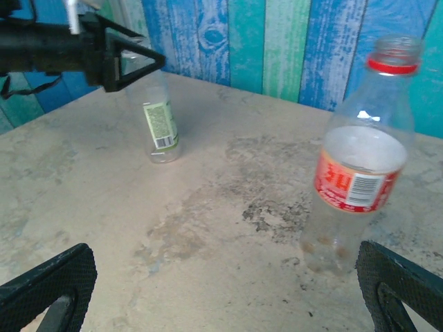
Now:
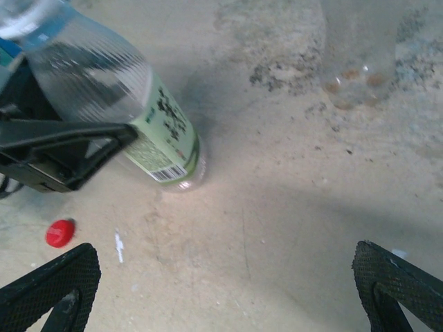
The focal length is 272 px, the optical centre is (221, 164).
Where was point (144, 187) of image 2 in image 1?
[122, 287]
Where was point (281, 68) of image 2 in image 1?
[270, 212]
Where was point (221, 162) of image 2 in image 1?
[199, 286]
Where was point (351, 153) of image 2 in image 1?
[312, 316]
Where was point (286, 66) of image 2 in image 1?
[274, 212]
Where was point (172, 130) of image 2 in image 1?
moved
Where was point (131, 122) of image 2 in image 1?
moved
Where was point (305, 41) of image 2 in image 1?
[295, 196]
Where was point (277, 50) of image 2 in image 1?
[271, 195]
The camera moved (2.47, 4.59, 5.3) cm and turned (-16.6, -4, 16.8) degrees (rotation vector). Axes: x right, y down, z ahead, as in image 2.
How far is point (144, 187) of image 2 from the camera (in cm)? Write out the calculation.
Same point in image 1: (122, 287)
Lens distortion: small
Corrected for the turn = (122, 287) rotated by (16.6, 4, -16.8) degrees = (175, 218)
Parallax in x = 175 - 144 = 31 px
Pixels from centre = 175 - 221 = -46 px
Depth = (focal length * move right - pixels from centre * move ahead) / parallax = (272 * 2.47 - (-46) * 5.3) / 31 = (671.84 - (-243.8)) / 31 = 915.64 / 31 = 29.5 cm
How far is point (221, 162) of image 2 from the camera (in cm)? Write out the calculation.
Same point in image 1: (199, 286)
Lens distortion: small
Corrected for the turn = (199, 286) rotated by (16.6, 4, -16.8) degrees = (241, 199)
Parallax in y = 199 - 162 = 37 px
Pixels from centre = 199 - 164 = 35 px
Depth = (focal length * move down - pixels from centre * move ahead) / parallax = (272 * 4.59 - 35 * 5.3) / 37 = (1248.48 - 185.5) / 37 = 1062.98 / 37 = 28.7 cm
